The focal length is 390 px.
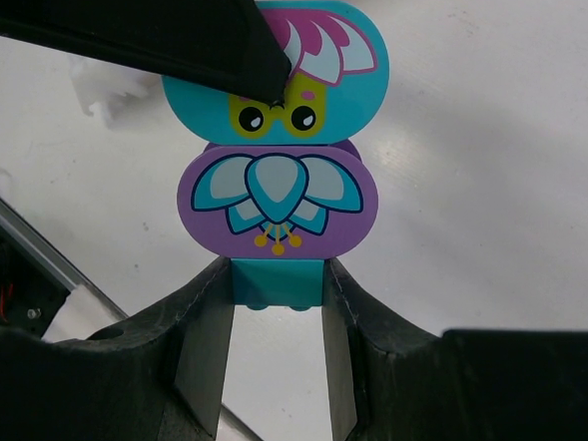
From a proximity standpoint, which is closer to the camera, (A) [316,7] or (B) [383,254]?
(A) [316,7]

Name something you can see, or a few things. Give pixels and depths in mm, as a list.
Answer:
- plain teal brick (277, 279): 135 mm

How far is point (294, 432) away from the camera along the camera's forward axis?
33.1 cm

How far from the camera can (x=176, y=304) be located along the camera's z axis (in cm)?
9.5

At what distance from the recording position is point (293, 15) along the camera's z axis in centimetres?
10.4

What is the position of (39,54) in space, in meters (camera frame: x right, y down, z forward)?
(-0.293, -0.191, 0.441)

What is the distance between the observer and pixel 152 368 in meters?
0.062

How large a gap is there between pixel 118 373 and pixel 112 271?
0.380m

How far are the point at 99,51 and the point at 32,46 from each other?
0.472m

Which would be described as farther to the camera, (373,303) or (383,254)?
(383,254)

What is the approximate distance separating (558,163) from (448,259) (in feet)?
0.346

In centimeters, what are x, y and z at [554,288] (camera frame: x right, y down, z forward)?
(18.8, 4.9, 28.1)

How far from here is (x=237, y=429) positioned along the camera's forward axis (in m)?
0.343

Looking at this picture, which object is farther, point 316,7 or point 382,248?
point 382,248

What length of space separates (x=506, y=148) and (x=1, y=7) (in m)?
0.310

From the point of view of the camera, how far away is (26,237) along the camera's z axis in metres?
0.425

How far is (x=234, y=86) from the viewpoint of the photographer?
0.102 m

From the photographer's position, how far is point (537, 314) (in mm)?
283
